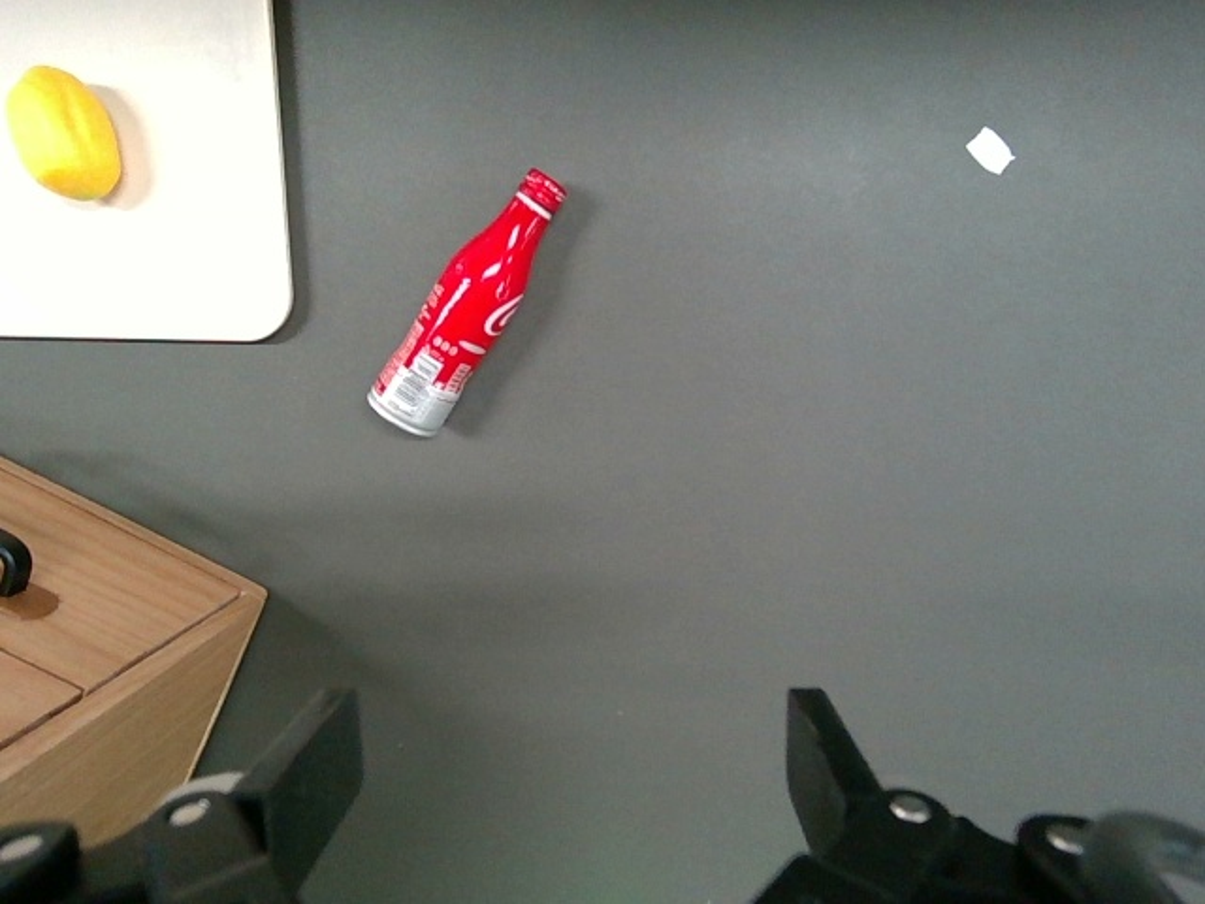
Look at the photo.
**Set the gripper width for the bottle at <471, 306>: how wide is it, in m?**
Somewhere near 0.05 metres.

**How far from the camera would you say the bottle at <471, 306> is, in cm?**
The bottle at <471, 306> sits about 46 centimetres away.

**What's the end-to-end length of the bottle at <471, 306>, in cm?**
close to 19 centimetres

